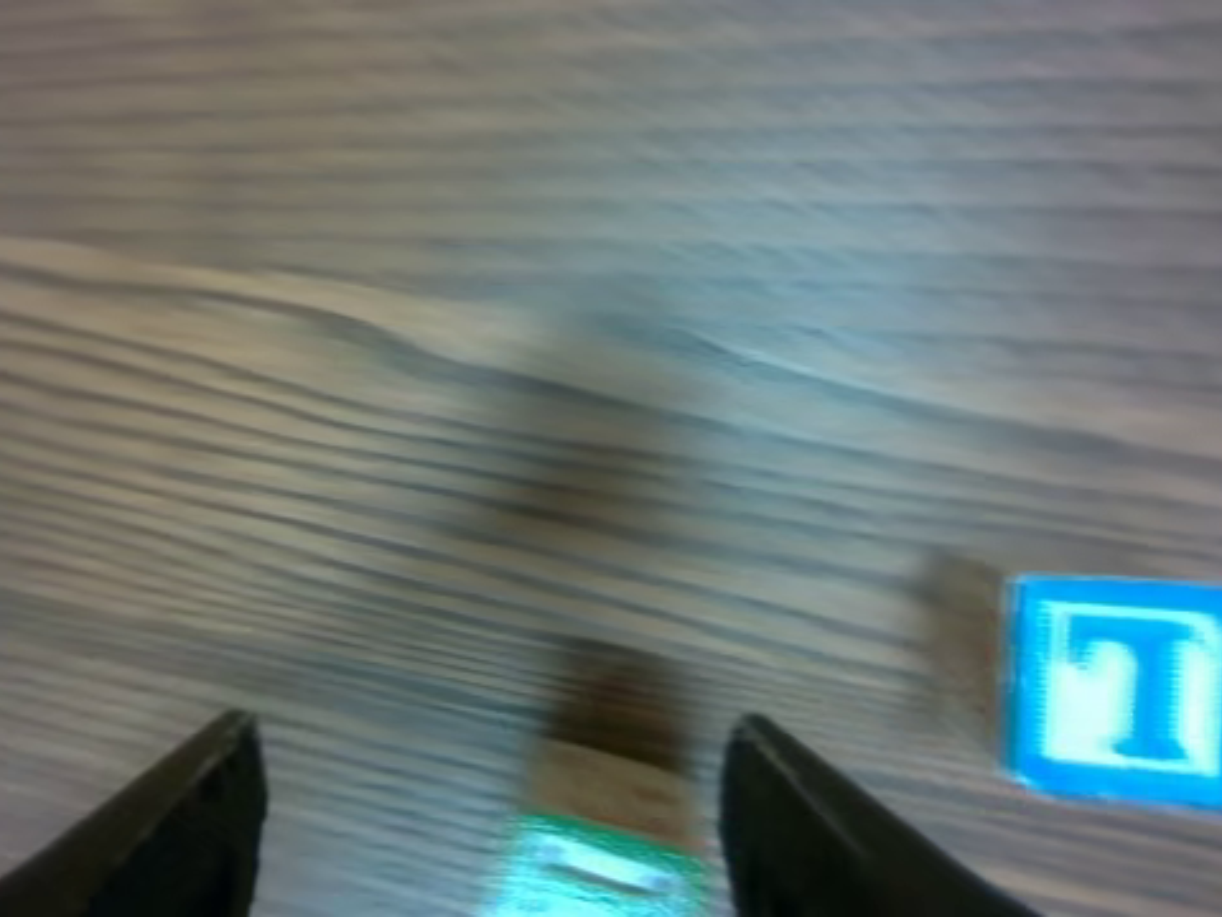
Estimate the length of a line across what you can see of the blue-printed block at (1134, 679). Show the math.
Physical span ≈ 3.0 cm
Endpoints: (1129, 797), (1139, 581)
Apparent span = √((1139 − 1129)² + (797 − 581)²) = 216 px
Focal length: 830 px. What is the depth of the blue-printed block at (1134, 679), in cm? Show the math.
Depth = focal length × physical span / apparent span = 830 × 3.0 / 216 = 11.5 cm
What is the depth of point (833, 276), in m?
0.15
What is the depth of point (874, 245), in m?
0.15
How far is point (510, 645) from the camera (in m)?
0.16
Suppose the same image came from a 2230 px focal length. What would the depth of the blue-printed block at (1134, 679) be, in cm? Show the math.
Depth = focal length × physical span / apparent span = 2230 × 3.0 / 216 = 31.0 cm
